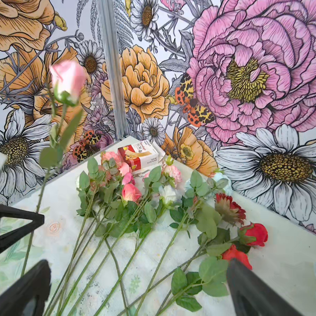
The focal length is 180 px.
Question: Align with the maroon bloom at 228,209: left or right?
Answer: right

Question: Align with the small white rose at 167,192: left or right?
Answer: right

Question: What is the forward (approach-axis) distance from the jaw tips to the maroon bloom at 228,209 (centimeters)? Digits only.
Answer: 29.7

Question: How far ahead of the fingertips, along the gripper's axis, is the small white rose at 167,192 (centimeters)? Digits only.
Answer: 35.9

